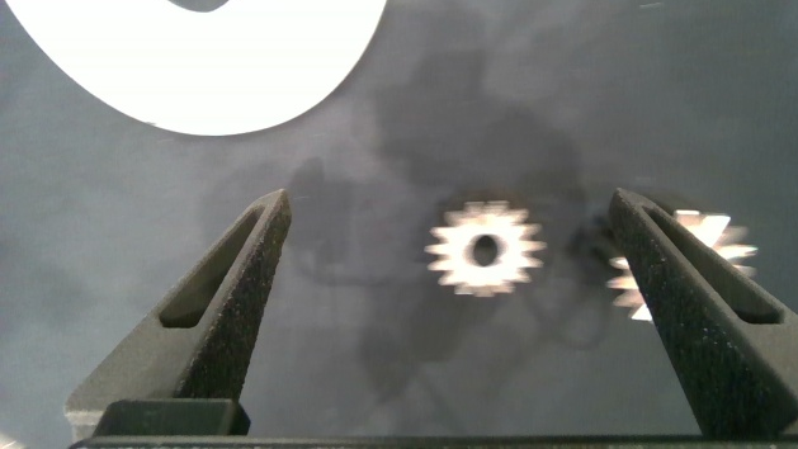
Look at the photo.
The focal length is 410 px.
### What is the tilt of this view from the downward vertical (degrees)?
22 deg

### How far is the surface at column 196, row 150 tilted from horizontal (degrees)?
0 deg

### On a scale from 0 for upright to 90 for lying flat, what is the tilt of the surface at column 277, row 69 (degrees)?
85 deg

